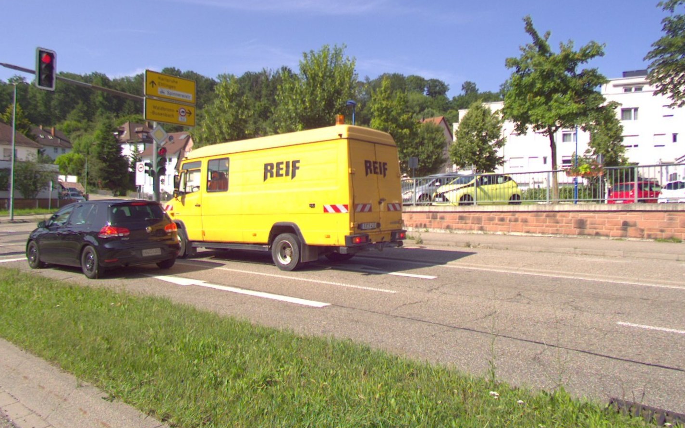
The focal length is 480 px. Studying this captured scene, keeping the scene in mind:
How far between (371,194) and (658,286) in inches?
189

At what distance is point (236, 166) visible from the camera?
10470 millimetres

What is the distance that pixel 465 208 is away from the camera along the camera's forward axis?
16.2m

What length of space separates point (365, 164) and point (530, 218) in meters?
8.03

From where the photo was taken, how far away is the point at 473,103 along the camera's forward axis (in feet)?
132

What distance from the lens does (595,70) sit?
16.3 m

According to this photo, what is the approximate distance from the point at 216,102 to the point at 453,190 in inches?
818

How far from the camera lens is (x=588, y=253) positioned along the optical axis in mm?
11377

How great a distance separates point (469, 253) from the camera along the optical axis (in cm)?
1175

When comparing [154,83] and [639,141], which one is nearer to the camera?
[154,83]

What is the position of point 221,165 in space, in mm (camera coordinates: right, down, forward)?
(-3241, -1254, 12701)

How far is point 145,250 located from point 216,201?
2.29 m

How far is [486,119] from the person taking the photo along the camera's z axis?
39.4 m

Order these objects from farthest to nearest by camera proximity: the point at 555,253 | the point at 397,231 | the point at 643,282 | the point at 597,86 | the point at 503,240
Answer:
the point at 597,86, the point at 503,240, the point at 555,253, the point at 397,231, the point at 643,282

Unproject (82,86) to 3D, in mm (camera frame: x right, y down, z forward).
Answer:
(-9367, -4469, 16798)

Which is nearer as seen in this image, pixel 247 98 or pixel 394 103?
pixel 394 103

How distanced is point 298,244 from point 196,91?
13.0 metres

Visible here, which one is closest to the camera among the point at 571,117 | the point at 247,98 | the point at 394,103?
the point at 571,117

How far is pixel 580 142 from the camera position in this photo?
53120 mm

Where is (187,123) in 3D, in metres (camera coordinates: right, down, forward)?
(-6.50, -3.66, 19.65)

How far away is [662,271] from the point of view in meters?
8.81

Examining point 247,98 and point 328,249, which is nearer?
point 328,249

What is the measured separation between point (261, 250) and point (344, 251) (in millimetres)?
1821
